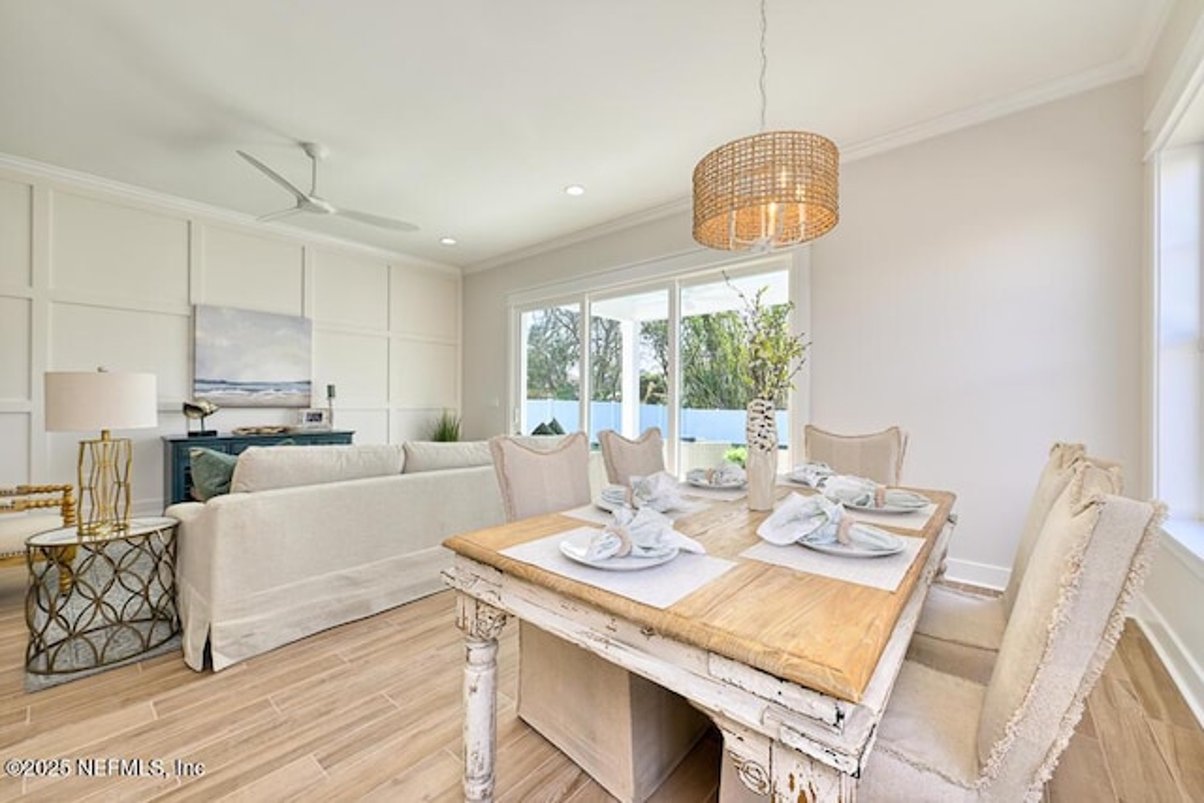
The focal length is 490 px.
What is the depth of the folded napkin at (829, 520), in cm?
123.6
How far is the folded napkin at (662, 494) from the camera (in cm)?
162.9
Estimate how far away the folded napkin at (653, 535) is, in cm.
112.8
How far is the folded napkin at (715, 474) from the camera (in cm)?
205.7
